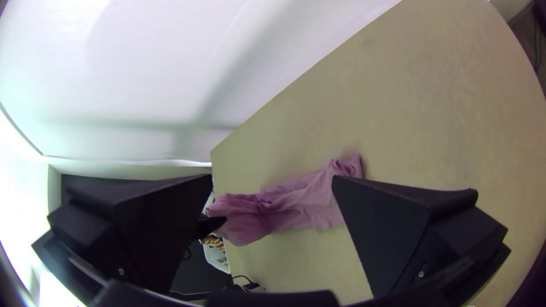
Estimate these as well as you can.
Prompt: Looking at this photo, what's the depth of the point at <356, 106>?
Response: 38.0 centimeters.

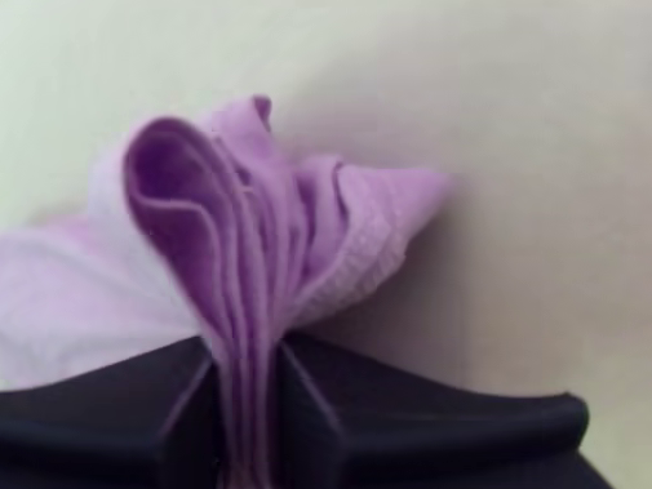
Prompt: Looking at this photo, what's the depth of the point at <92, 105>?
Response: 19.2 centimeters.

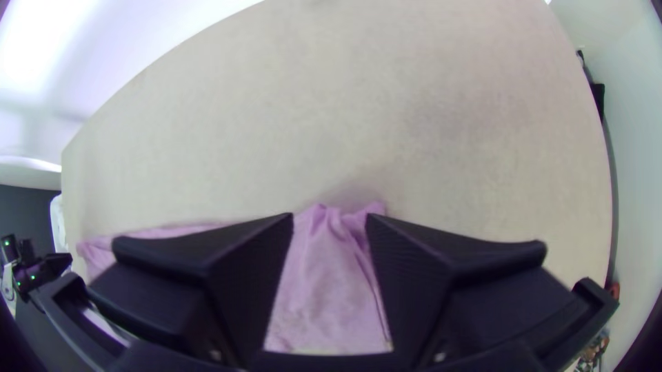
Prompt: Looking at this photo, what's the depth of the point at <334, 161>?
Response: 19.8 centimeters.

